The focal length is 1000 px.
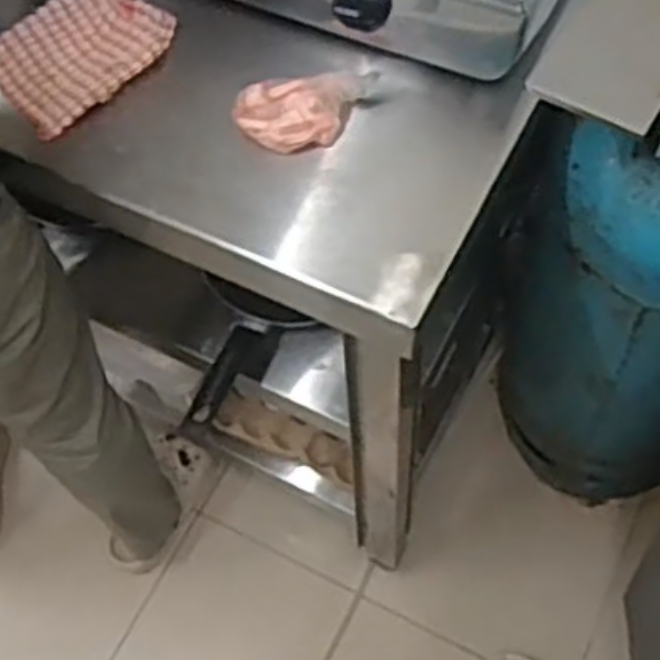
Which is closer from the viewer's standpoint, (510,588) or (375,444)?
(375,444)

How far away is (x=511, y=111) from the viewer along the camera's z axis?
92.5 centimetres

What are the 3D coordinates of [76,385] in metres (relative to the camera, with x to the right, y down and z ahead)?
(-0.286, 0.062, 1.127)

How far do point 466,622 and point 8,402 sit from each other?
0.733 m

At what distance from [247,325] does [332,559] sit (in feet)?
1.559

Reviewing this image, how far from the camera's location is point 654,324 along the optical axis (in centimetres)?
102.8

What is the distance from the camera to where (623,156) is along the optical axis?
93.3cm

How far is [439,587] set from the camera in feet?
4.749

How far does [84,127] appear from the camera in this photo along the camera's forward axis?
36.34 inches

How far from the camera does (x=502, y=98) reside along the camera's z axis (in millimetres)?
922

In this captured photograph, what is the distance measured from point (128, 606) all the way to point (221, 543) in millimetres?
160

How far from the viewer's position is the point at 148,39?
94.4 cm

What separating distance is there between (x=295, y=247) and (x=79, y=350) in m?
0.333

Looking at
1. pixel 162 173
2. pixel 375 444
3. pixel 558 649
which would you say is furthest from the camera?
pixel 558 649

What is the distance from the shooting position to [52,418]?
1139 millimetres

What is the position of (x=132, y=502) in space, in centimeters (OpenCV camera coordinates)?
(-26.1, 22.6, 132.8)

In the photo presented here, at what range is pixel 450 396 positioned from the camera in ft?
4.921

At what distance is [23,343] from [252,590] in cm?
62.6

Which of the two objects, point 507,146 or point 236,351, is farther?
point 236,351

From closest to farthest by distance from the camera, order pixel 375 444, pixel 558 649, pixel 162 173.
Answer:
1. pixel 162 173
2. pixel 375 444
3. pixel 558 649

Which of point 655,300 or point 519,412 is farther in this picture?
point 519,412

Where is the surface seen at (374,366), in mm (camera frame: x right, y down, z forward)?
(41, 33, 936)

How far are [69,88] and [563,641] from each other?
1.027 metres
